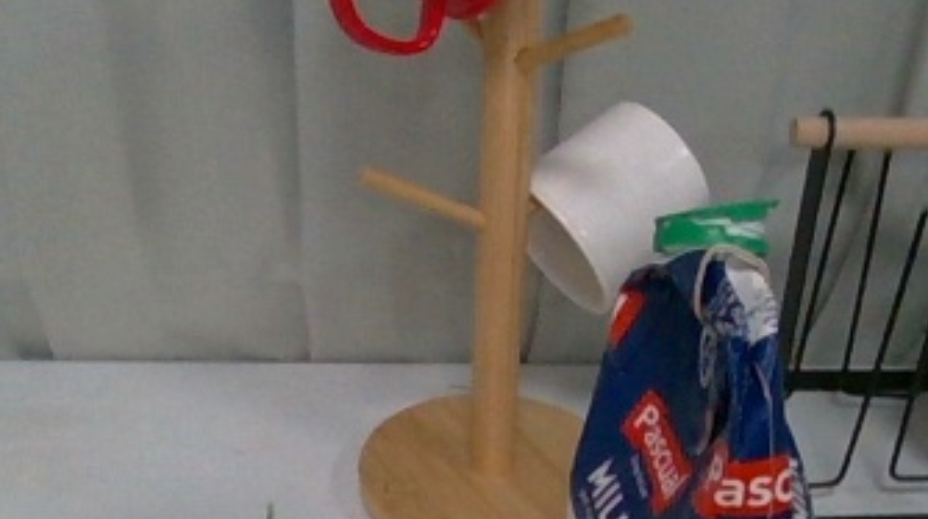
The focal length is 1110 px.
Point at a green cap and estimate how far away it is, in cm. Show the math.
Pixel: (721, 226)
Edges: (654, 228), (765, 228)
Size in the image = 765 − 654 = 111 px
Actual size ≈ 3.0 cm
Distance = focal length × actual size ÷ size in the image = 1110 × 3.0 ÷ 111 = 30.0 cm
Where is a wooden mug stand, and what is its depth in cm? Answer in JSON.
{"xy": [468, 470], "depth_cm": 52.8}
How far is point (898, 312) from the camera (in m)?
0.600
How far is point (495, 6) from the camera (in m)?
0.408
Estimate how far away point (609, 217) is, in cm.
46.2
